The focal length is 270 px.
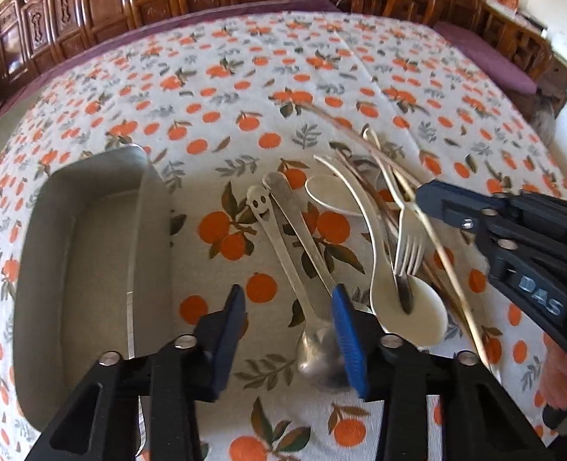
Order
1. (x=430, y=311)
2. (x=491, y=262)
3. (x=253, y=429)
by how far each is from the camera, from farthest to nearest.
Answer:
(x=430, y=311) → (x=253, y=429) → (x=491, y=262)

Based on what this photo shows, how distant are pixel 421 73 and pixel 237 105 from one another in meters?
0.282

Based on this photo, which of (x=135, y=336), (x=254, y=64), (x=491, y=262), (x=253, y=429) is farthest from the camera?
(x=254, y=64)

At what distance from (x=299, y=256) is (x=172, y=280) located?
0.309 ft

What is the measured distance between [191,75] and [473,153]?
0.372m

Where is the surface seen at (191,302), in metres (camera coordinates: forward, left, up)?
(0.170, 0.064, -0.050)

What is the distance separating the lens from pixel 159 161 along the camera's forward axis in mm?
230

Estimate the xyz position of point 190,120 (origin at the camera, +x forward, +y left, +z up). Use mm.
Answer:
(255, 101, 118)

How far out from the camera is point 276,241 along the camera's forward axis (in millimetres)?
190

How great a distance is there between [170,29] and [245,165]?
0.908 m

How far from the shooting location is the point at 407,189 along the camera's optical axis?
0.631 feet

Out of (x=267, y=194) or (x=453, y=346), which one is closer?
(x=453, y=346)

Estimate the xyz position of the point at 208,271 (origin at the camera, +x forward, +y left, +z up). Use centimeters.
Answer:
(18.0, 5.3, -2.9)

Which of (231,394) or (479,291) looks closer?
(231,394)

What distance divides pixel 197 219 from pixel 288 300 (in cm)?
9.4

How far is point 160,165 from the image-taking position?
0.227m

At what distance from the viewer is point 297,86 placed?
28.0 centimetres

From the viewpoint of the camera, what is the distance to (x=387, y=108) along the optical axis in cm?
26.2

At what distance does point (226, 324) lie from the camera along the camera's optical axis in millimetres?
98

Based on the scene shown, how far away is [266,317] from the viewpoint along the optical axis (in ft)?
0.543

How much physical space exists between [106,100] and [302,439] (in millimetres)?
460

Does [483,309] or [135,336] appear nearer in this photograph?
[135,336]

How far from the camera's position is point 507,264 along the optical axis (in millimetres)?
72
